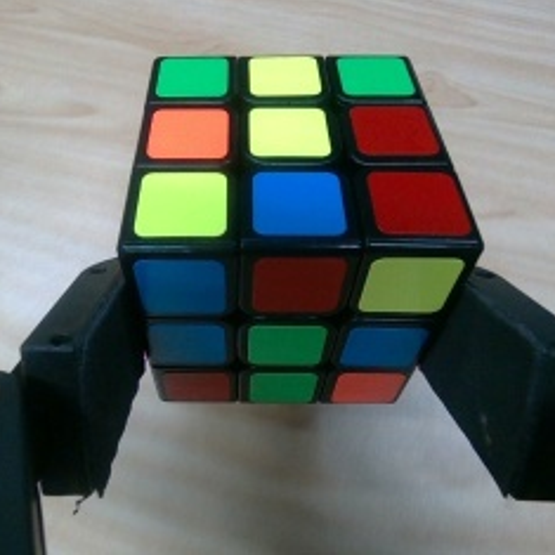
### Looking at the picture, what's the actual width of the puzzle cube at pixel (298,211)? I need it in millimeters.
Probably around 50 mm.

